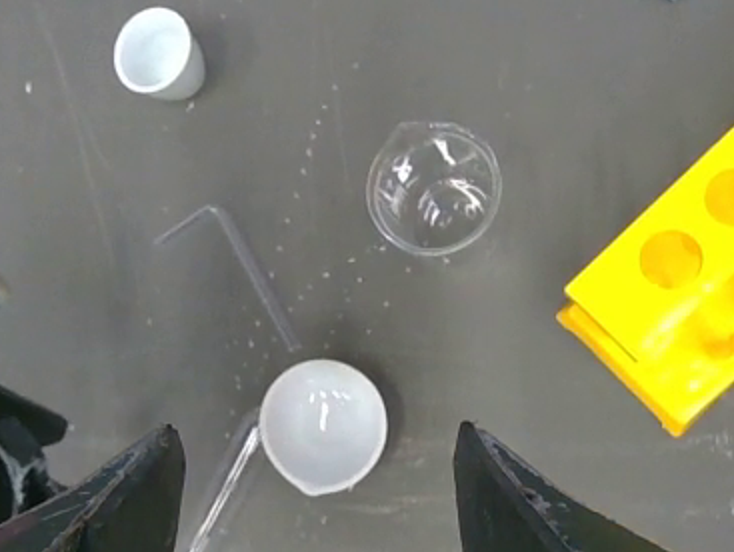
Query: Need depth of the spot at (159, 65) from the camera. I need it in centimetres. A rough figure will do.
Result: Roughly 43 centimetres.
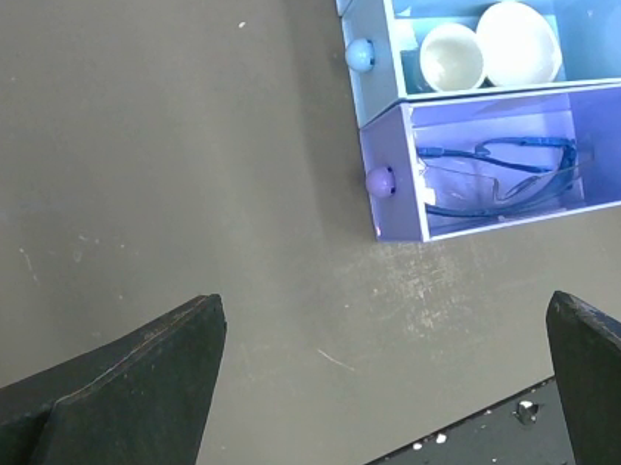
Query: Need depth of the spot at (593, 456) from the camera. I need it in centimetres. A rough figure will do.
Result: Roughly 11 centimetres.
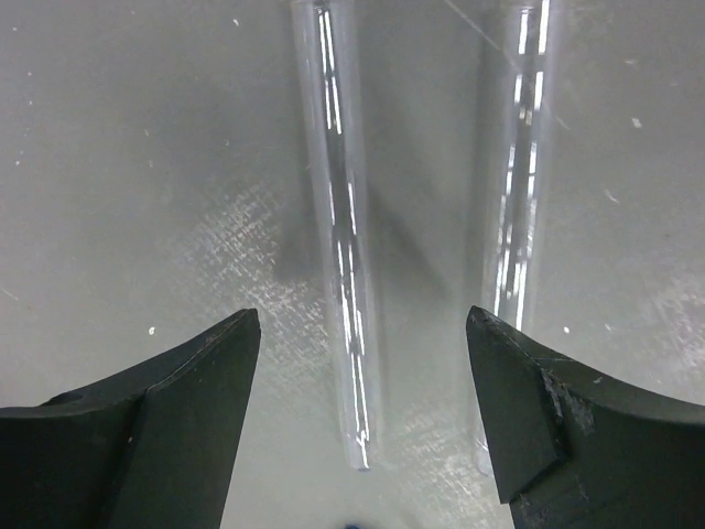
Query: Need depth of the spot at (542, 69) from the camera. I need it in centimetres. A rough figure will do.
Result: Roughly 13 centimetres.
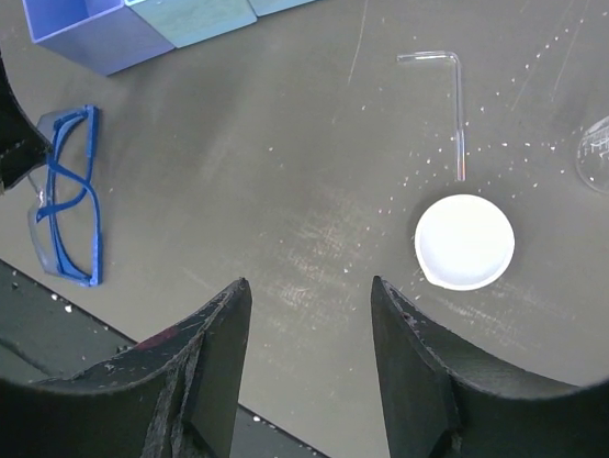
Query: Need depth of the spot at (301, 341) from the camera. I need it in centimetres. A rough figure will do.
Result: Roughly 33 centimetres.
